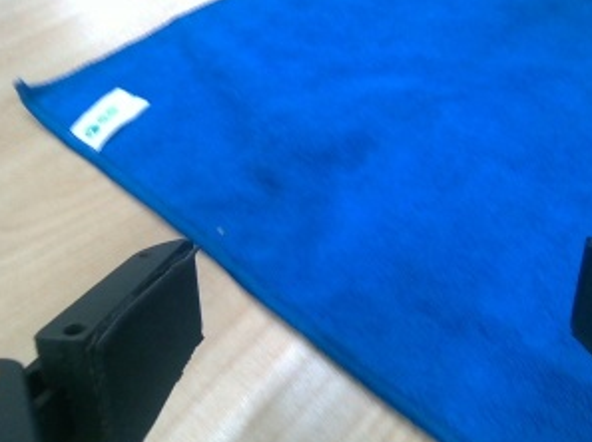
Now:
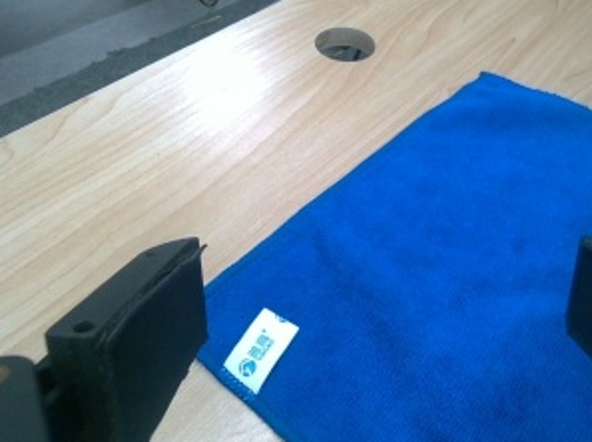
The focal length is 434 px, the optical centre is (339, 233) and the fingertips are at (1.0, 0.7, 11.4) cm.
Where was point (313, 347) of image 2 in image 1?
[160, 115]
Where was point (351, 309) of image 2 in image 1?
[208, 90]
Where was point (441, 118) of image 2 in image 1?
out of view
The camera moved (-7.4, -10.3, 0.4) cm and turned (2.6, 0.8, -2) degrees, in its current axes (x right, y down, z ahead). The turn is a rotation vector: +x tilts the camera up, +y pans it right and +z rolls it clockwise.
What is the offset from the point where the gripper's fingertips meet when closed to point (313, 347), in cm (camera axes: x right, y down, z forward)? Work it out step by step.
In image 1: (160, 115)
Lens distortion: small
Corrected for the turn = (160, 115) rotated by (-2.6, -0.8, 2) degrees = (159, 129)
Shift in y = 129 − 347 = -218 px
Pixels from centre = 129 − 233 = -104 px
Depth = (focal length × move down − pixels from centre × move ahead) / shift = (434 × (-10.3) − (-104) × 0.4) / (-218) = (-4470.2 − (-41.6)) / (-218) = -4428.6 / (-218) = 20.3 cm
Right of the camera = (x − centre x) × depth / focal length = (313 − 339) × 20.3 / 434 = -1.2 cm
Down from the camera = (y − centre y) × depth / focal length = (347 − 233) × 20.3 / 434 = 5.3 cm
Offset = (right, down, depth) − fingertips = (-1.2, 5.3, 20.3) − (1.0, 0.7, 11.4) = (-2.2, 4.6, 8.9) cm
Between the fingers? no
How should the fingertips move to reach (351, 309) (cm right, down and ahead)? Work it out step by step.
In image 1: (208, 90)
Lens distortion: small
Corrected for the turn = (208, 90) rotated by (-2.6, -0.8, 2) degrees = (208, 106)
Shift in y = 106 − 309 = -203 px
Pixels from centre = 106 − 233 = -127 px
Depth = (focal length × move down − pixels from centre × move ahead) / shift = (434 × (-10.3) − (-127) × 0.4) / (-203) = (-4470.2 − (-50.8)) / (-203) = -4419.4 / (-203) = 21.8 cm
Right of the camera = (x − centre x) × depth / focal length = (351 − 339) × 21.8 / 434 = 0.6 cm
Down from the camera = (y − centre y) × depth / focal length = (309 − 233) × 21.8 / 434 = 3.8 cm
Offset = (right, down, depth) − fingertips = (0.6, 3.8, 21.8) − (1.0, 0.7, 11.4) = (-0.4, 3.1, 10.4) cm
Between the fingers? no
